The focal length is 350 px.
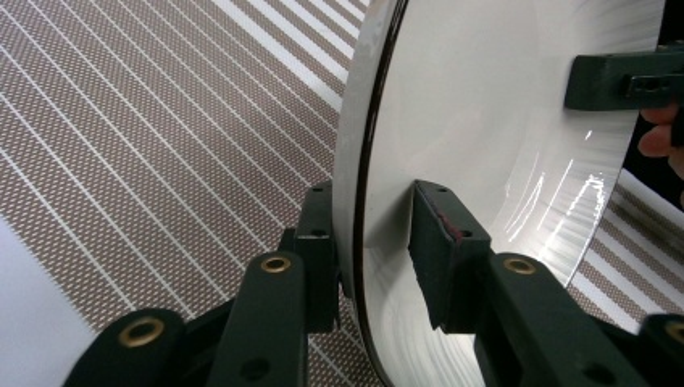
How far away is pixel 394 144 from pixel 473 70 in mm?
50

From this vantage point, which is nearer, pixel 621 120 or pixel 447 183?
pixel 447 183

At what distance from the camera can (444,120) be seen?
0.11 metres

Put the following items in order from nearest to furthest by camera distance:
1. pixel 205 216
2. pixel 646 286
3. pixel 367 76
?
pixel 367 76
pixel 205 216
pixel 646 286

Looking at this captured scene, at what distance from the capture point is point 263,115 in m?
0.19

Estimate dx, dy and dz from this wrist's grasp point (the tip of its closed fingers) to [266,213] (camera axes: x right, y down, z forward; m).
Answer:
(-0.044, 0.002, 0.046)

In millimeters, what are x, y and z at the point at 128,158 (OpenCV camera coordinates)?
(-94, -16, 154)

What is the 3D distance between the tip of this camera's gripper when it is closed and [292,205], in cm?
6.2

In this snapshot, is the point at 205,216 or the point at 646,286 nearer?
the point at 205,216

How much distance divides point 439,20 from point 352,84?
0.04 m

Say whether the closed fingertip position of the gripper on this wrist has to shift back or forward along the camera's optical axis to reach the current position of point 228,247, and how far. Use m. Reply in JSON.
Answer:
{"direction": "forward", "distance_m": 0.033}

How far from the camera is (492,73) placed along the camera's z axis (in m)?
0.13

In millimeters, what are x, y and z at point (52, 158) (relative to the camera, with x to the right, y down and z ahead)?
(-120, -15, 144)

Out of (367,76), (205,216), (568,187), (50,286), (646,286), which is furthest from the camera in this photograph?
(646,286)

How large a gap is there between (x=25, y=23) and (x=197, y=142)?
0.11 metres

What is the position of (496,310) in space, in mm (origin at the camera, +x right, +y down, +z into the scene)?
(28, 21, 64)

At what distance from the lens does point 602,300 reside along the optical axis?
0.630ft

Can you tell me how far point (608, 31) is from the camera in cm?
15.4

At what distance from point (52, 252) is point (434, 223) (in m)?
0.14

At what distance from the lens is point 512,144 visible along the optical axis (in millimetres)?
160

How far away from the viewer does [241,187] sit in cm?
16.3

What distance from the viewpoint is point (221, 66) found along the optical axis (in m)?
0.20

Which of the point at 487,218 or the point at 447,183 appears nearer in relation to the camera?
the point at 447,183

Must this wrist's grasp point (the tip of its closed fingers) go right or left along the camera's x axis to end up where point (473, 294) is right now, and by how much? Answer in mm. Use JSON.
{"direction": "right", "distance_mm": 18}

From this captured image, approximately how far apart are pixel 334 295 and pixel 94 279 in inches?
4.00

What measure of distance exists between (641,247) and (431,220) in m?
0.22

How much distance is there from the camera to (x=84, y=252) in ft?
0.43
